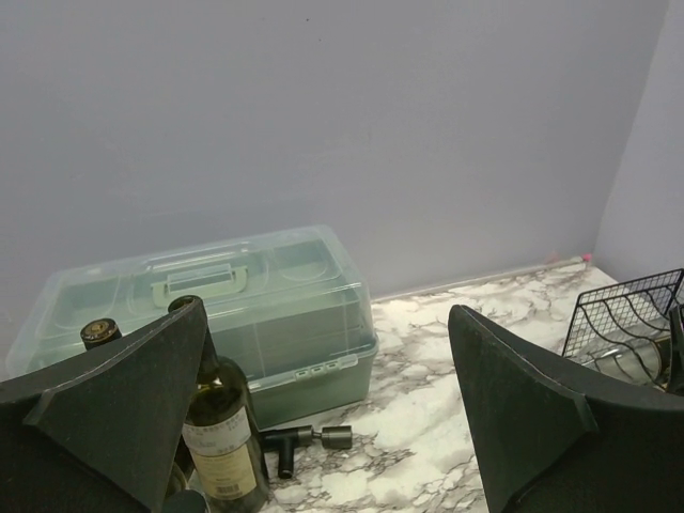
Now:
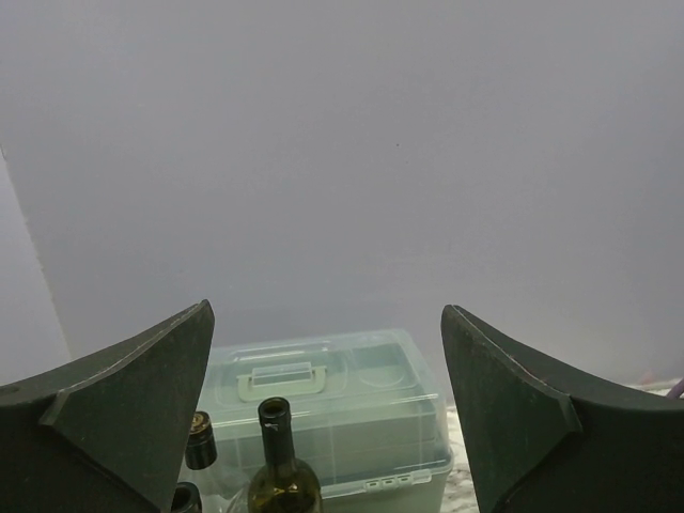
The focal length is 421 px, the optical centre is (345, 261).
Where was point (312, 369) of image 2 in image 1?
[232, 270]
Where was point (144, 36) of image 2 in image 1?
out of view
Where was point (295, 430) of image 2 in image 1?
[218, 329]
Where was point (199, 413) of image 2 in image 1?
[103, 320]
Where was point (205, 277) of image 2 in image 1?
[102, 182]
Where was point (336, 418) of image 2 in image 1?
[259, 314]
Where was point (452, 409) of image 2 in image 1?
[379, 301]
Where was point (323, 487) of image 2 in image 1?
[252, 381]
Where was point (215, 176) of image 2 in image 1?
[92, 58]
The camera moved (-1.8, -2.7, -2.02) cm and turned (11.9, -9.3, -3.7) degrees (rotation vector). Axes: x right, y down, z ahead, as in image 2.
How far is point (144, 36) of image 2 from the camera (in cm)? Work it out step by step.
Match in image 1: out of view, so can't triangulate
Depth ≈ 56.1 cm
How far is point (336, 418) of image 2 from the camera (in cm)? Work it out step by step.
Match in image 1: (259, 314)
Lens distortion: small
Corrected for the turn = (259, 314) rotated by (-11.9, 9.3, 3.7) degrees = (320, 401)
Parallax in y = 401 - 418 = -17 px
Pixels from centre = 401 - 261 = 140 px
Depth = (focal length × move down - pixels from centre × move ahead) / parallax = (421 × (-2.7) - 140 × (-2.02)) / (-17) = (-1136.7 - (-282.8)) / (-17) = -853.9 / (-17) = 50.2 cm
